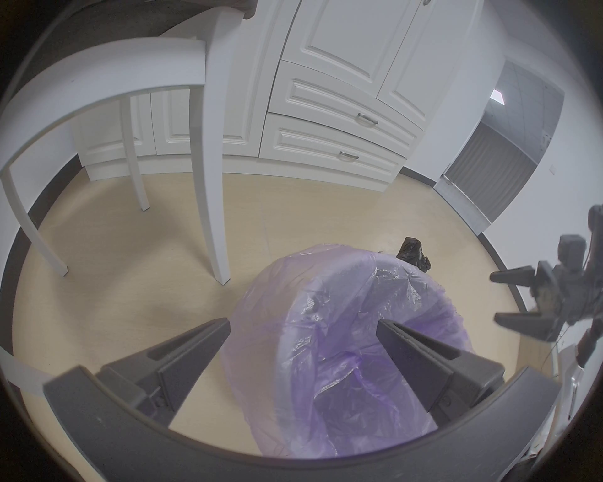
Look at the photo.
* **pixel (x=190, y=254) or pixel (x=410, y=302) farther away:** Pixel (x=190, y=254)
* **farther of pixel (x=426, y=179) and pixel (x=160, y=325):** Pixel (x=426, y=179)
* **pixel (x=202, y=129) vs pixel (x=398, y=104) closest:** Pixel (x=202, y=129)
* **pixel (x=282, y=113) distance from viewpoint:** 48.0 centimeters
